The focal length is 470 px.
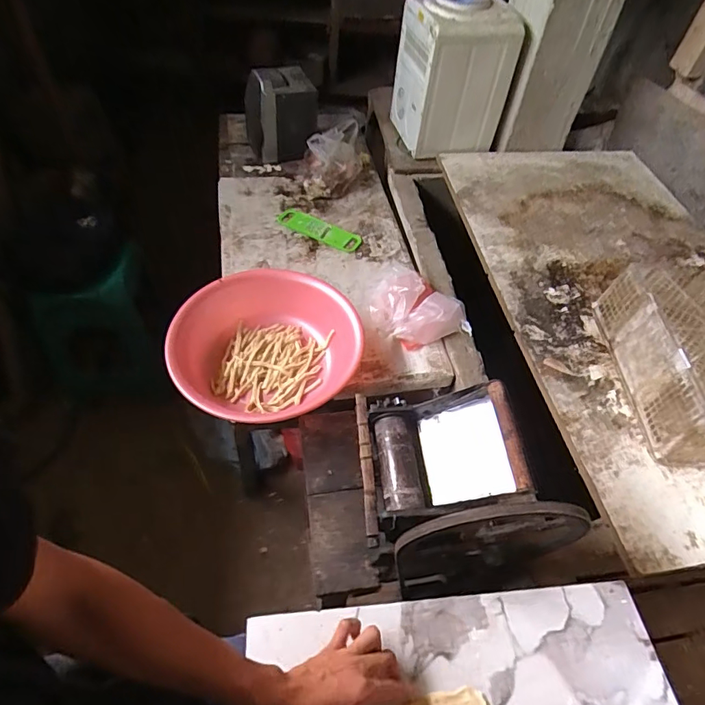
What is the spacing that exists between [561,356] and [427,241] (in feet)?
1.74

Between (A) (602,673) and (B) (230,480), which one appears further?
(B) (230,480)

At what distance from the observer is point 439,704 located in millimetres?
528

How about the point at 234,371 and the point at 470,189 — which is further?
the point at 470,189

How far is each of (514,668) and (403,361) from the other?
69.5 centimetres

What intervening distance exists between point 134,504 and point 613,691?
137.6 centimetres

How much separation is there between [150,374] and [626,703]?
1410mm

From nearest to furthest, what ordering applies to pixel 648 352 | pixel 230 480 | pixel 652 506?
pixel 652 506, pixel 648 352, pixel 230 480

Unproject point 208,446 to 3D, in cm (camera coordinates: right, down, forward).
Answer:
(-47.8, 31.0, 155.4)

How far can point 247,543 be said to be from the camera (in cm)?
143.9

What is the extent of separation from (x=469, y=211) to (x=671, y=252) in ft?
2.00

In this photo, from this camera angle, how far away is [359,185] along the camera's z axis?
62.46 inches

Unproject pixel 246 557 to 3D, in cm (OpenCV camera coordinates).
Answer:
(-32.0, 61.8, 141.7)

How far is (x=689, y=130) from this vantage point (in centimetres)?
154.2

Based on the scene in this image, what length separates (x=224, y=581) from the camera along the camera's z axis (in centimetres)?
139.0

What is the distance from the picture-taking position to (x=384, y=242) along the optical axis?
144.0cm

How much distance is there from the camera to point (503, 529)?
62.7 cm

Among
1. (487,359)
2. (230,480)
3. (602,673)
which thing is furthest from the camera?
(230,480)

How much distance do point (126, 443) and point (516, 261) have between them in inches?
52.97

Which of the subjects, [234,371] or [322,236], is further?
[322,236]

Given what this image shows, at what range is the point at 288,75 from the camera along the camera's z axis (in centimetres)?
163.4

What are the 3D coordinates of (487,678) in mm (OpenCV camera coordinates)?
(158, 381, 549)

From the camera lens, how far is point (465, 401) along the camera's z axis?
73.9 cm
